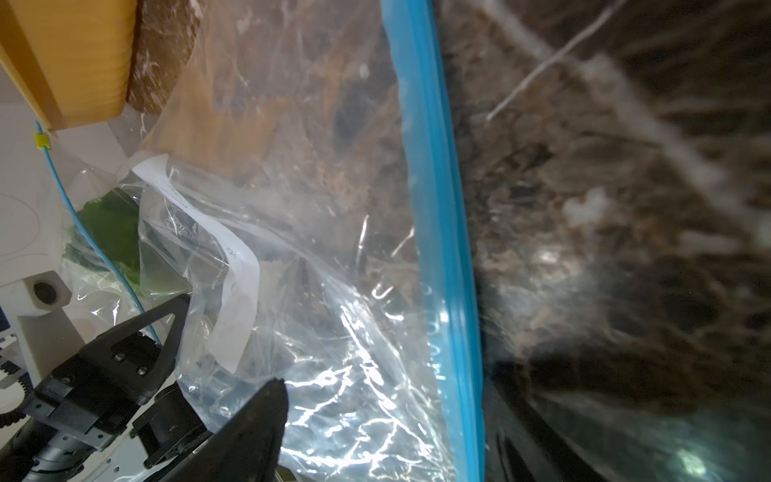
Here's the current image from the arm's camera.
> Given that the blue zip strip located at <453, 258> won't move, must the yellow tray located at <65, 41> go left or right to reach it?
right
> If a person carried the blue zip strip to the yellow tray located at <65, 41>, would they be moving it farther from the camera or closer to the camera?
farther
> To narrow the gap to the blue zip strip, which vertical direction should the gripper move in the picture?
up
